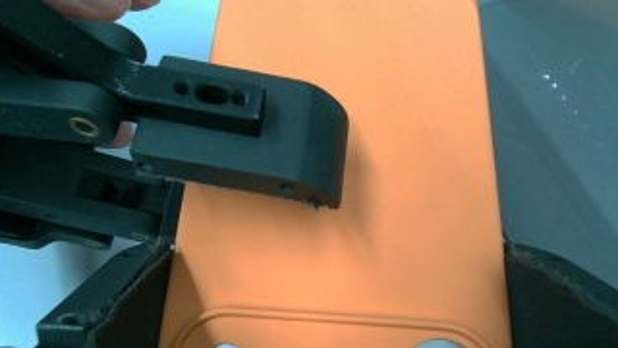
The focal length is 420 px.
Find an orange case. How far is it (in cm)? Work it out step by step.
Location: (323, 287)
Edges: (178, 232), (499, 232)
Size in the image = 499 - 178 = 321 px
True size ~ 6.5 cm
Depth = focal length * true size / size in the image = 420 * 6.5 / 321 = 8.5 cm
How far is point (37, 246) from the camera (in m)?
0.131
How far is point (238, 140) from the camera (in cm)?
6.7
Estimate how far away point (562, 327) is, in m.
0.067
